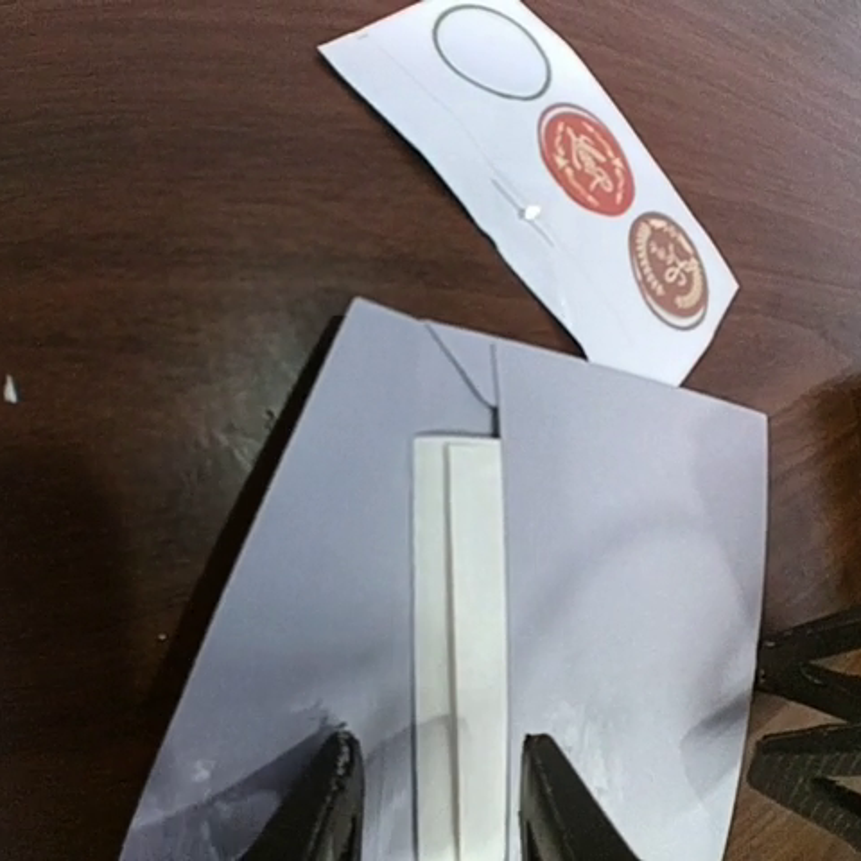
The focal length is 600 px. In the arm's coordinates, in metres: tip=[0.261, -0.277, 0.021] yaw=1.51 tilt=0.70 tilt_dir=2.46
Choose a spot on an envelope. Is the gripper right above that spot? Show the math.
Envelope: at (632, 474)
Going straight down, the gripper lands at: (412, 739)
Offset right in the image ≈ 0.056 m
Offset up in the image ≈ 0.051 m
Image right, in the arm's axes = (cos(yaw), sin(yaw)) = (cos(1.51), sin(1.51)) = (0.061, 0.998)
Image up, in the arm's axes = (-sin(yaw), cos(yaw)) = (-0.998, 0.061)
Move = offset right · image right + offset up · image up = 0.056 · (0.061, 0.998) + 0.051 · (-0.998, 0.061) = (-0.047, 0.059) m
Goal = tip + move = (0.261, -0.277) + (-0.047, 0.059) = (0.214, -0.218) m
Distance to move = √((-0.047)² + 0.059²) = 0.075 m
Lined up (within 0.02 m)? 0.075 ≥ 0.02, so no
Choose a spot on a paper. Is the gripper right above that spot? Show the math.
Paper: at (485, 90)
Going straight down, the gripper lands at: (412, 739)
Offset right in the image ≈ 0.017 m
Offset up in the image ≈ 0.140 m
Image right, in the arm's axes = (cos(yaw), sin(yaw)) = (cos(1.51), sin(1.51)) = (0.061, 0.998)
Image up, in the arm's axes = (-sin(yaw), cos(yaw)) = (-0.998, 0.061)
Move = offset right · image right + offset up · image up = 0.017 · (0.061, 0.998) + 0.140 · (-0.998, 0.061) = (-0.139, 0.026) m
Goal = tip + move = (0.261, -0.277) + (-0.139, 0.026) = (0.122, -0.251) m
Distance to move = √((-0.139)² + 0.026²) = 0.141 m
Lined up (within 0.02 m)? 0.141 ≥ 0.02, so no
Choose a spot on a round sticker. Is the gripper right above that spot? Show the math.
Round sticker: at (582, 151)
Going straight down, the gripper lands at: (412, 739)
Offset right in the image ≈ 0.044 m
Offset up in the image ≈ 0.132 m
Image right, in the arm's axes = (cos(yaw), sin(yaw)) = (cos(1.51), sin(1.51)) = (0.061, 0.998)
Image up, in the arm's axes = (-sin(yaw), cos(yaw)) = (-0.998, 0.061)
Move = offset right · image right + offset up · image up = 0.044 · (0.061, 0.998) + 0.132 · (-0.998, 0.061) = (-0.129, 0.052) m
Goal = tip + move = (0.261, -0.277) + (-0.129, 0.052) = (0.132, -0.225) m
Distance to move = √((-0.129)² + 0.052²) = 0.139 m
Lined up (within 0.02 m)? 0.139 ≥ 0.02, so no
